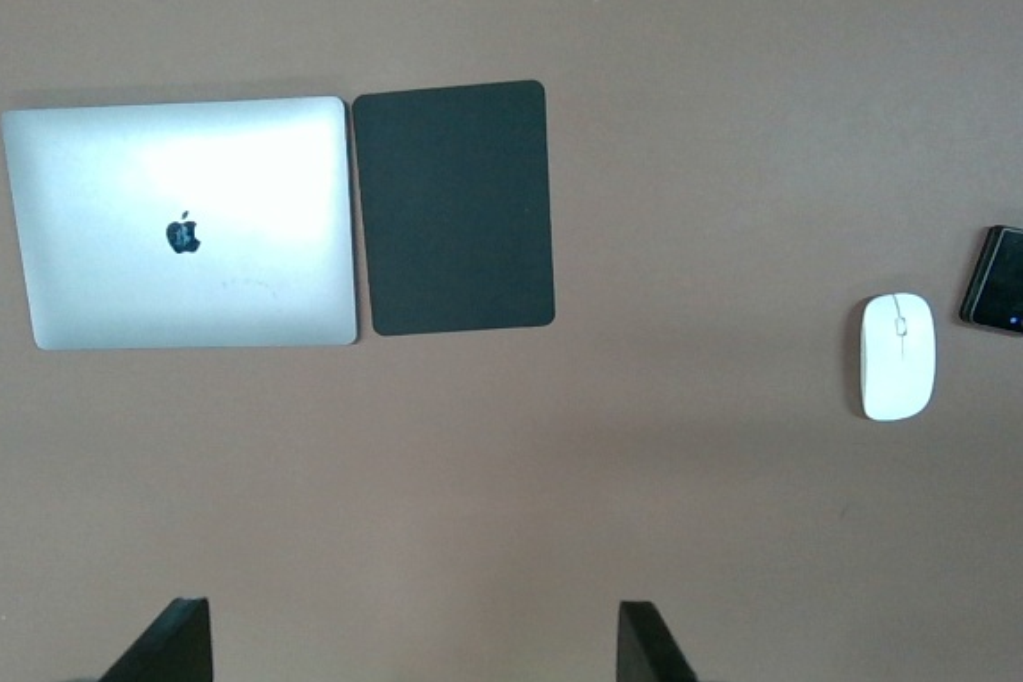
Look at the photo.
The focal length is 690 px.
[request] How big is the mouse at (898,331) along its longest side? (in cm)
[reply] 11.0
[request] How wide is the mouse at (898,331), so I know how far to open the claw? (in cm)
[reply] 6.2
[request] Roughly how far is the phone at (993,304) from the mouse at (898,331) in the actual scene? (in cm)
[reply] 8.7
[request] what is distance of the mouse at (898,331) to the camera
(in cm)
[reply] 58.6
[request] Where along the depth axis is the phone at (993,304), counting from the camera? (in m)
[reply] 0.589
